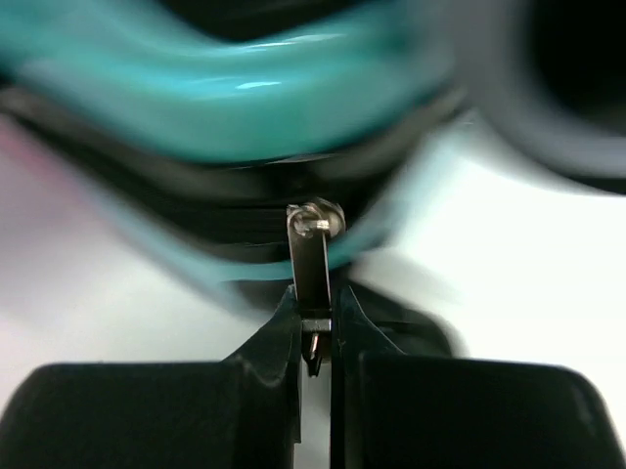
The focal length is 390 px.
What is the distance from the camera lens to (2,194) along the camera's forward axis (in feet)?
0.909

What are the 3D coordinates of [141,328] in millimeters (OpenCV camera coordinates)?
(-106, 55, 229)

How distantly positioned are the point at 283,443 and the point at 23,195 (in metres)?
0.305

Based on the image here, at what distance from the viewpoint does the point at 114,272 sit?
247 mm

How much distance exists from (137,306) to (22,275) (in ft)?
0.278

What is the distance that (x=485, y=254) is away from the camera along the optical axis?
241mm

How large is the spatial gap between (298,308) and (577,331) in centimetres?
18.7

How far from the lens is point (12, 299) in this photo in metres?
0.241

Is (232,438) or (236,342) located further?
(236,342)

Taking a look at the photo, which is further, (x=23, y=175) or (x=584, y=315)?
(x=23, y=175)

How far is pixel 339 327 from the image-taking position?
101mm

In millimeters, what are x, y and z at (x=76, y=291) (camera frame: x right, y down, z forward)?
(-153, 35, 241)

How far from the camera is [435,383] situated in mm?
33

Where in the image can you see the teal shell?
(274,98)

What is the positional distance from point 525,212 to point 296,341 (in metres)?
0.218

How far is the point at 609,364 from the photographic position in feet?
0.686

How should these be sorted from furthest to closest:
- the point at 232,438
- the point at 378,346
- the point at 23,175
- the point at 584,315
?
the point at 23,175 → the point at 584,315 → the point at 378,346 → the point at 232,438

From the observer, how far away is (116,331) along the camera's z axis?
0.751ft
